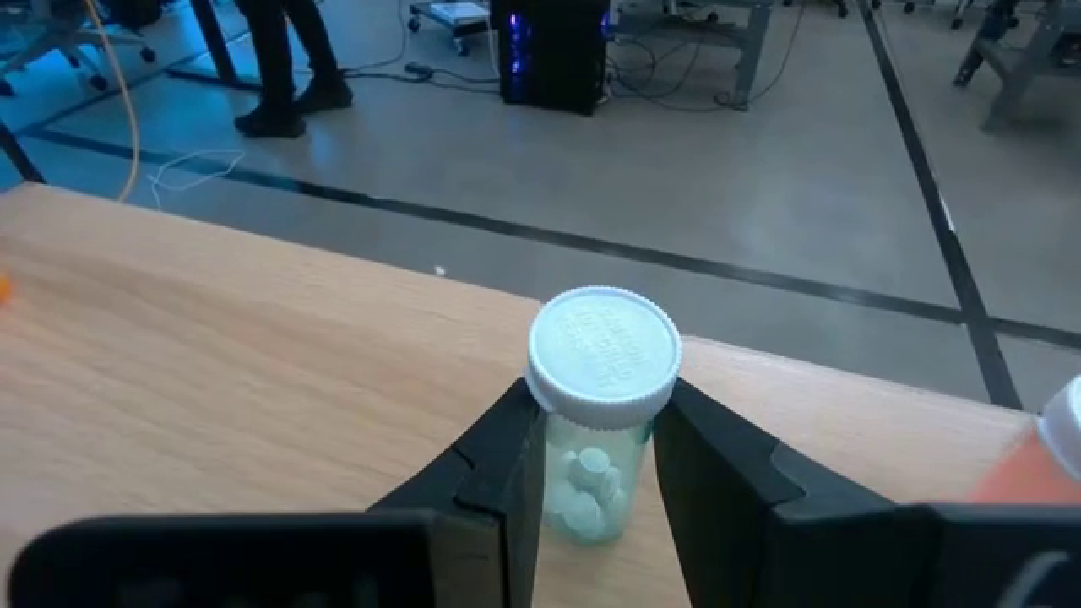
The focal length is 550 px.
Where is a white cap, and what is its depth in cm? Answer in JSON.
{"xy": [605, 347], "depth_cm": 9.2}
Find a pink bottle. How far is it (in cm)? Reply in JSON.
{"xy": [1034, 478], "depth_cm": 9.2}
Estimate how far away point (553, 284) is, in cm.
169.7
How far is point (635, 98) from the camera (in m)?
2.727
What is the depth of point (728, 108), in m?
2.657
